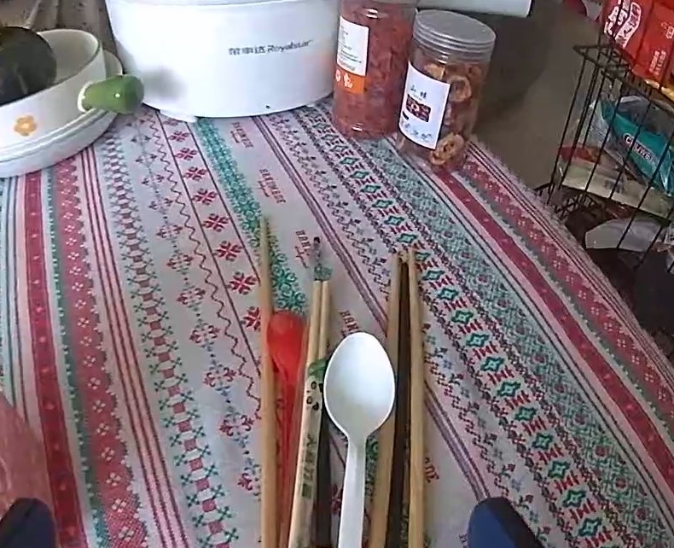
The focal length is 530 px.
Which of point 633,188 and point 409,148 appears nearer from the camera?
point 409,148

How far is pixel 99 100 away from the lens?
1.132ft

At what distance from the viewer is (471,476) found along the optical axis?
0.24 metres

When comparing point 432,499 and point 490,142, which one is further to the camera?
point 490,142

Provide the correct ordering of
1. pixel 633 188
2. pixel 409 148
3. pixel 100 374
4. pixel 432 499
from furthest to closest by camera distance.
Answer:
1. pixel 633 188
2. pixel 409 148
3. pixel 100 374
4. pixel 432 499

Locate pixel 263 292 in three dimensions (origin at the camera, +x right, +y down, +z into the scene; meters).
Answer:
(-0.043, 0.010, 0.303)

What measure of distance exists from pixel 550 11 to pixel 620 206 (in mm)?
881

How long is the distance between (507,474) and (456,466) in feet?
0.09

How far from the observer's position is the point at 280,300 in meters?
0.30

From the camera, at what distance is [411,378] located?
10.66 inches

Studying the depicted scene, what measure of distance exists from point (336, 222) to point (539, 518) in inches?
8.80

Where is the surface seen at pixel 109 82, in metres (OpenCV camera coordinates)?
(-0.158, -0.146, 0.341)

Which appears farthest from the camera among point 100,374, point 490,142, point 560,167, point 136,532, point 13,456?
point 490,142

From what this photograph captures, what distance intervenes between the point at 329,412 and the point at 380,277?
104 millimetres

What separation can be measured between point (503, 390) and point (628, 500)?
0.313 ft

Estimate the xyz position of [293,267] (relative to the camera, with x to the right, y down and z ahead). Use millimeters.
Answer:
(-27, -4, 323)

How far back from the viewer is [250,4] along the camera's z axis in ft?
1.11

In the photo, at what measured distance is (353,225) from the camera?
0.35 m

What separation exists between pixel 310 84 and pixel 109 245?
0.21 metres

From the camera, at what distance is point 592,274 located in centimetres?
34.5

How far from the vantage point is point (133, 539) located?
19.9 cm

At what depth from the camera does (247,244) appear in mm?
332

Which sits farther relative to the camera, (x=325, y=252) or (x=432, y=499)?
(x=325, y=252)
